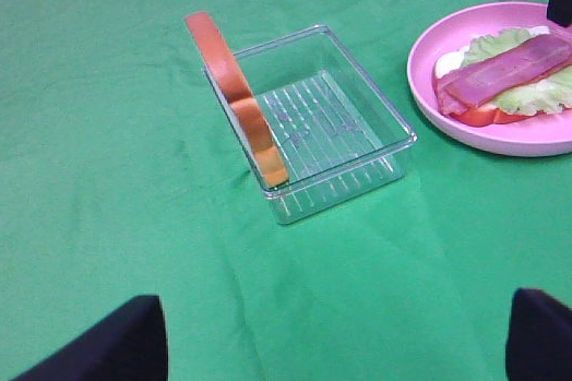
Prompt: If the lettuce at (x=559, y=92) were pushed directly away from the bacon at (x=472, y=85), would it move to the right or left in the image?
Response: Right

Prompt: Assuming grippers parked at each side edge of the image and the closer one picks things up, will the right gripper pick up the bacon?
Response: Yes

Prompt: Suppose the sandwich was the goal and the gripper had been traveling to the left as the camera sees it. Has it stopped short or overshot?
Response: Overshot

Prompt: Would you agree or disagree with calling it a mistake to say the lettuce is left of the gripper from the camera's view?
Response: Agree

